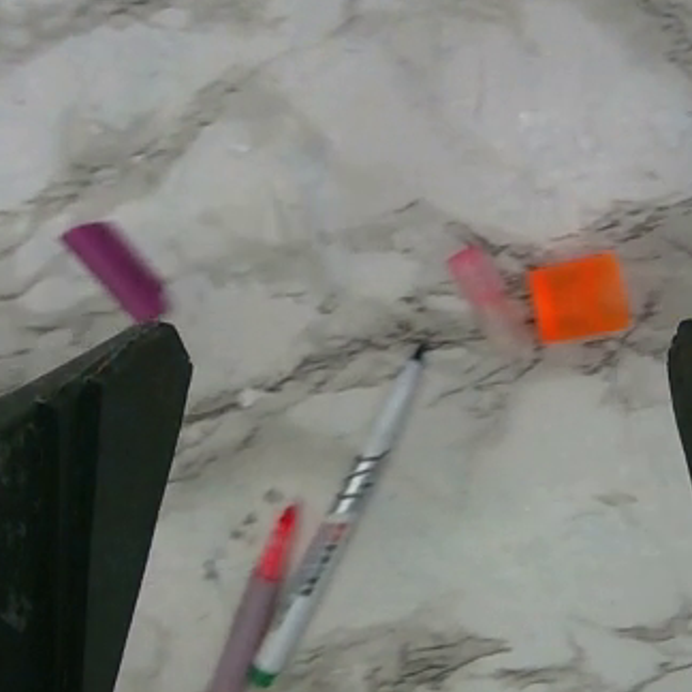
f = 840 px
If you trim the photo inward from its right edge, which gets cut off first, the magenta-purple cap @ [114, 270] or the pale pink cap @ [483, 289]?
a. the pale pink cap b. the magenta-purple cap
a
Would tapping the magenta-purple cap @ [114, 270] from the right move it closer to the middle of the image?
a. no b. yes
a
